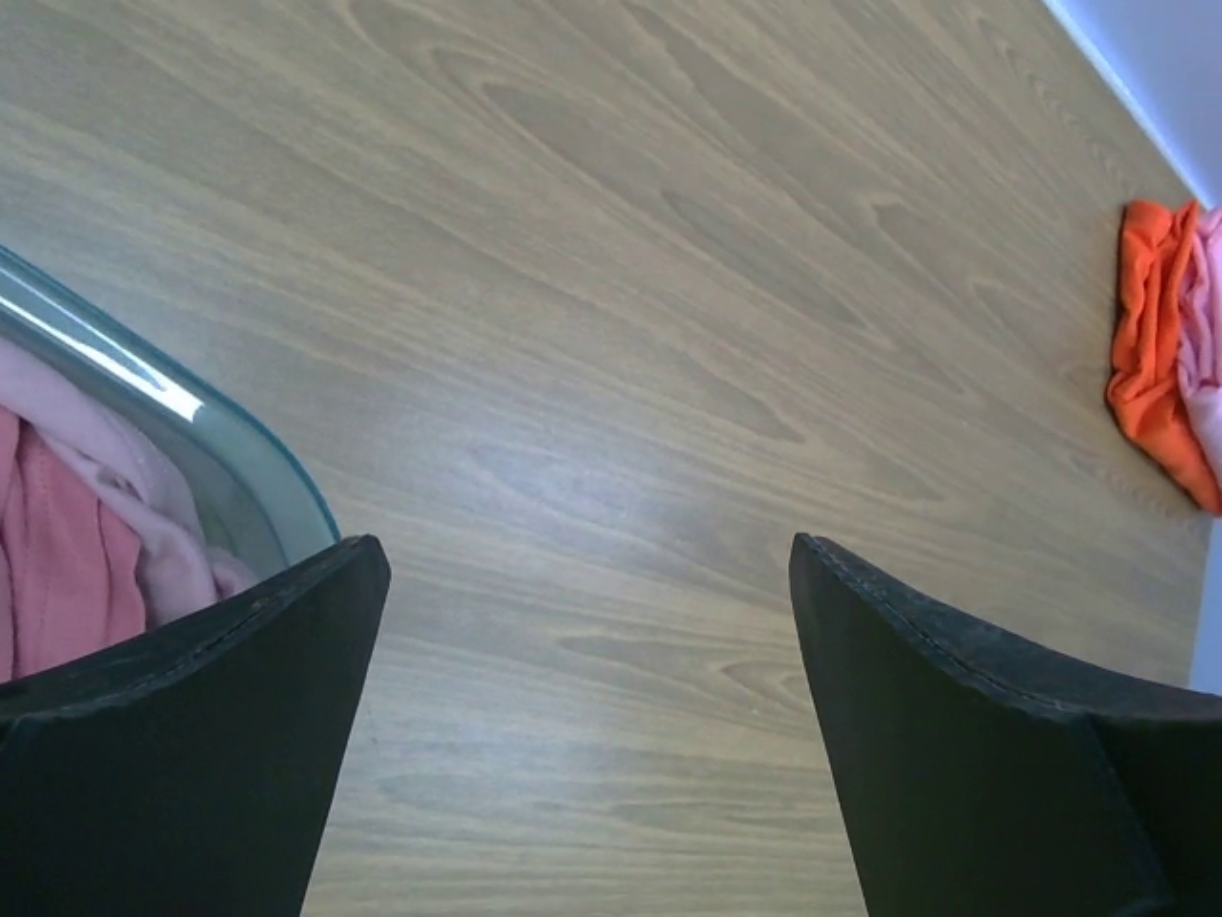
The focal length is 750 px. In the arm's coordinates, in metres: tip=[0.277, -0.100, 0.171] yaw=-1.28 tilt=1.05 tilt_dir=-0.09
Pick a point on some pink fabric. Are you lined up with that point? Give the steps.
Pink fabric: at (184, 574)
Going straight down, the gripper lands at: (370, 528)
Gap right in the picture ≈ -0.066 m
Gap up in the picture ≈ -0.010 m
Picture right, in the arm's axes = (cos(yaw), sin(yaw)) = (cos(-1.28), sin(-1.28)) = (0.287, -0.958)
Picture up, in the arm's axes = (-sin(yaw), cos(yaw)) = (0.958, 0.287)
Move = gap right × picture right + gap up × picture up = -0.066 × (0.287, -0.958) + (-0.010) × (0.958, 0.287) = (-0.029, 0.060) m
Target = tip + move = (0.277, -0.100) + (-0.029, 0.060) = (0.248, -0.040) m
Distance to move = √((-0.029)² + 0.060²) = 0.067 m
Lined up (within 0.02 m)? 0.067 ≥ 0.02, so no
